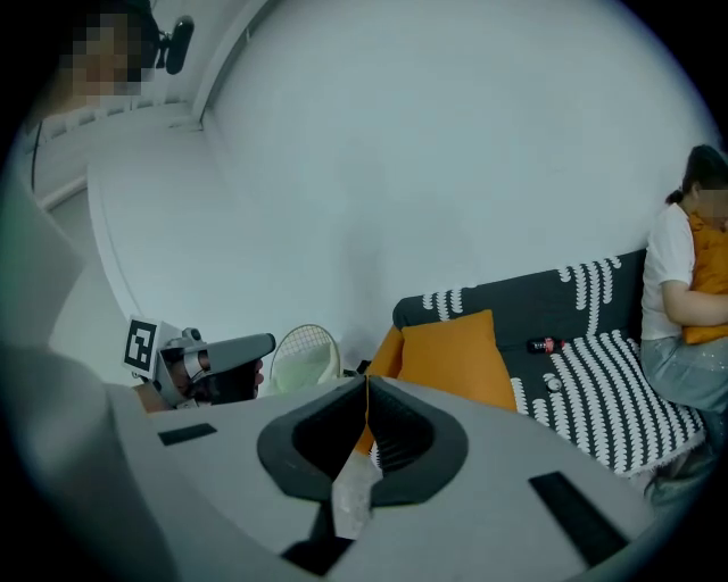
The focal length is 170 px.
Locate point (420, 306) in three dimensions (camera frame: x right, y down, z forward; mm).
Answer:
(272, 81, 830)

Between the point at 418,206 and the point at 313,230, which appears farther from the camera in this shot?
the point at 313,230

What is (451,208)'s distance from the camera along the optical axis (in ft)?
1.98

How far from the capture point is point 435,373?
54.5 cm

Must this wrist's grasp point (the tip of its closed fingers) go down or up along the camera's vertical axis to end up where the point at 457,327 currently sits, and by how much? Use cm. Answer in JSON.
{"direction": "down", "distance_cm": 9.7}

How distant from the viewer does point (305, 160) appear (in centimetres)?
75.4

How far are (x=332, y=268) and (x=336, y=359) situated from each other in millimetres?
526

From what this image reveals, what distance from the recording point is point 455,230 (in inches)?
24.93

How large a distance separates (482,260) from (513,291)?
7.28 inches

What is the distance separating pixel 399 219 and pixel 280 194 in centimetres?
76.3

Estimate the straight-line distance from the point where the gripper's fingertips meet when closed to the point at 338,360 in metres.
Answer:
0.82

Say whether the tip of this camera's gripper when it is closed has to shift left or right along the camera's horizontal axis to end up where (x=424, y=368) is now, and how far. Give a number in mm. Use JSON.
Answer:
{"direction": "right", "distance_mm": 225}

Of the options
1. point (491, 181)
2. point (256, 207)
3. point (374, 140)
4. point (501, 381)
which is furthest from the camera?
point (256, 207)

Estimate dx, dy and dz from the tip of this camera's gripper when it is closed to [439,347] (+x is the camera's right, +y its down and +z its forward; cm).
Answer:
(28.9, 16.5, 50.2)

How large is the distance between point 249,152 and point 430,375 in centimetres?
162.5

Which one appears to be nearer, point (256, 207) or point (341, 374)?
point (341, 374)

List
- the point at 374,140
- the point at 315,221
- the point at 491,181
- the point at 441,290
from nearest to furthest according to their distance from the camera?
the point at 491,181, the point at 374,140, the point at 441,290, the point at 315,221

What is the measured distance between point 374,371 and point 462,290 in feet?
1.76

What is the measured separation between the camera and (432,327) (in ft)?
2.29

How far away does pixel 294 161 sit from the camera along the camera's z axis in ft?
2.56

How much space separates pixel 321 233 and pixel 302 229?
14.9 centimetres

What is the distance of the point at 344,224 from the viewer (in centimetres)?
85.2

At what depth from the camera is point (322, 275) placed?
1095 mm

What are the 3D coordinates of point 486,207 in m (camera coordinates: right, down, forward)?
(0.456, -0.313, 0.535)

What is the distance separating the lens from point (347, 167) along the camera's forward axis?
696 millimetres

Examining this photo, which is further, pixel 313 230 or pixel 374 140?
pixel 313 230

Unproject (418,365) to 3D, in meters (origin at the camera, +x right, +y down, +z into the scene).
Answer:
(0.200, 0.288, 0.610)
